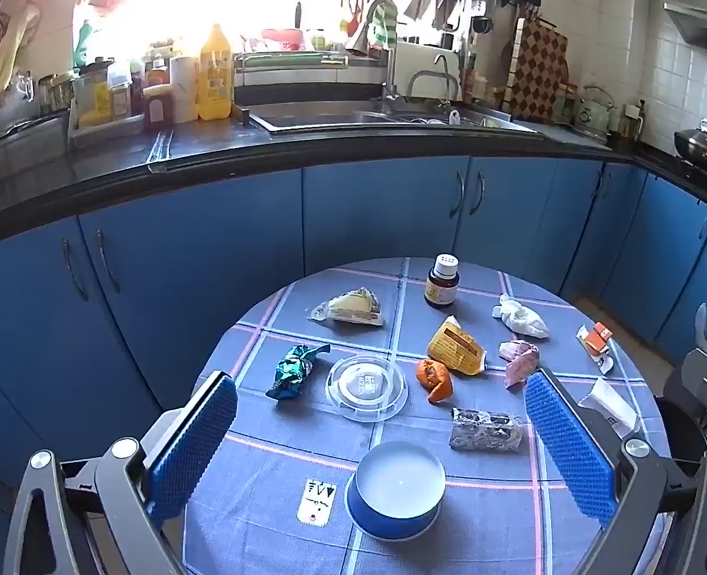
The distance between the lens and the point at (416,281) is 535 millimeters.
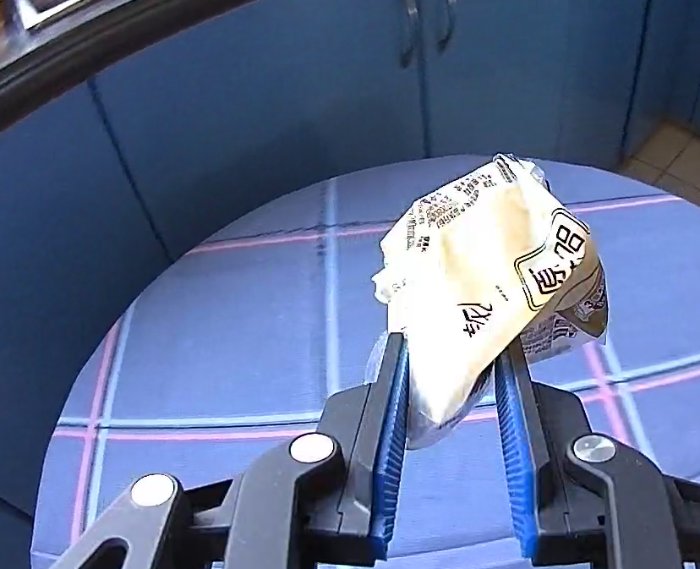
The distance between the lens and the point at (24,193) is 379 millimeters.
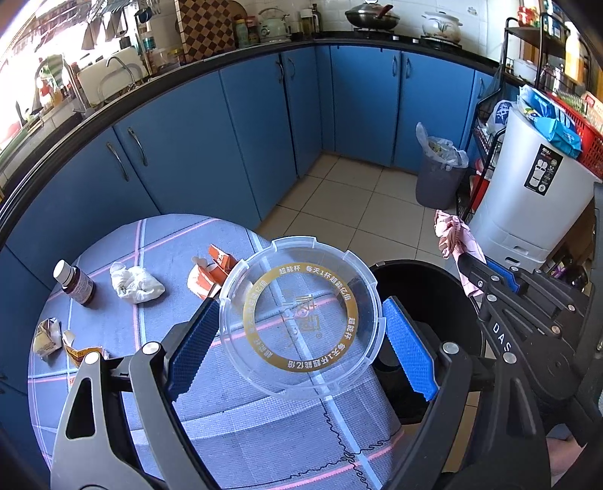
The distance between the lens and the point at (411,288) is 335 millimeters.
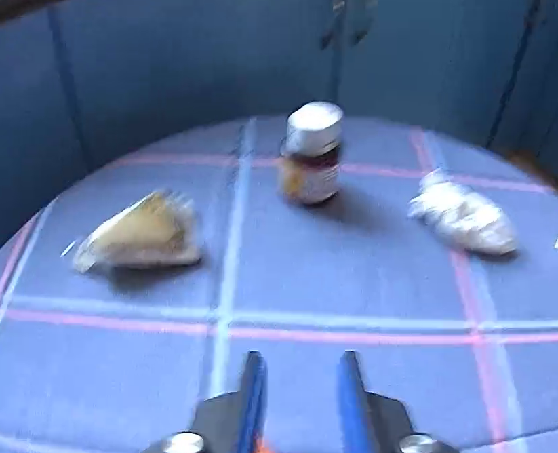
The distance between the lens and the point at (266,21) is 475 millimeters.
